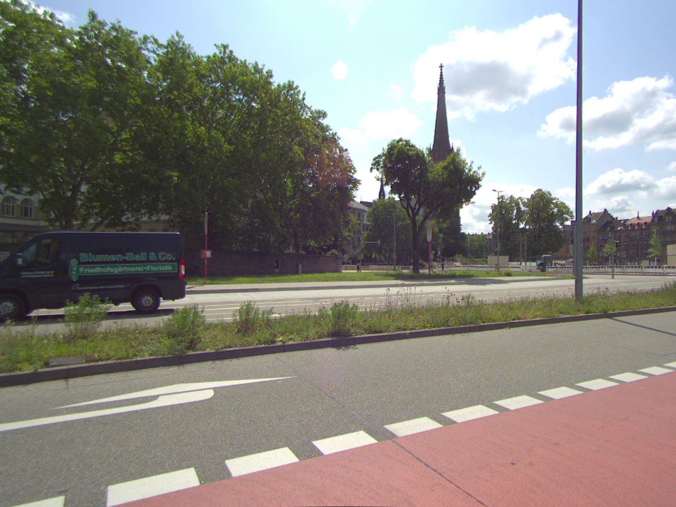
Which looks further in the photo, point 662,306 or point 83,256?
point 662,306

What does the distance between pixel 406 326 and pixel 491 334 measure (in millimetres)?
1598

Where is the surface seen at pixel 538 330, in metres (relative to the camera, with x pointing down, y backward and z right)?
(1.47, -8.20, 4.00)

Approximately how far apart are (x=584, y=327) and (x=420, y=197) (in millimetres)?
26155

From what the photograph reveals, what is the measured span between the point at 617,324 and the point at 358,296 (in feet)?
29.2

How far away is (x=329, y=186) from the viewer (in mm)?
48830

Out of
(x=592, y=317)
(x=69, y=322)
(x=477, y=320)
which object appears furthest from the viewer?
(x=592, y=317)

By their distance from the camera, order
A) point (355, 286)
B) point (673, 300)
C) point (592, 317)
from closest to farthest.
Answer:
point (592, 317) < point (673, 300) < point (355, 286)

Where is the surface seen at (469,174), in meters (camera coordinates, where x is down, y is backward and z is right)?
(-6.02, -32.84, 10.46)

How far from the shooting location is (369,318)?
7924 millimetres

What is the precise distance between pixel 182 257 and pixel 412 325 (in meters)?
7.15

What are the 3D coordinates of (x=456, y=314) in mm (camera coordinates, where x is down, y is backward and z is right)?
(1208, -8585, 2467)

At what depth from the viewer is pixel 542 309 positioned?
9.68 m

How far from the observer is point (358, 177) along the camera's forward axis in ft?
154

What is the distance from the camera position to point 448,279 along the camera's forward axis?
25802mm

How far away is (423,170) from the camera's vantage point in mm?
33718

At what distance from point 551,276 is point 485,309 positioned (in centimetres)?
2378

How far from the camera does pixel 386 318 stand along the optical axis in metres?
8.14

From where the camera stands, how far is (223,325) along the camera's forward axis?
294 inches

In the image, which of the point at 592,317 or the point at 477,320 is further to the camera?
the point at 592,317

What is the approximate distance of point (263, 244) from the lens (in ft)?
140

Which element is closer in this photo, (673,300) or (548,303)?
(548,303)

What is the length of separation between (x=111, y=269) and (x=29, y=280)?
5.69 ft
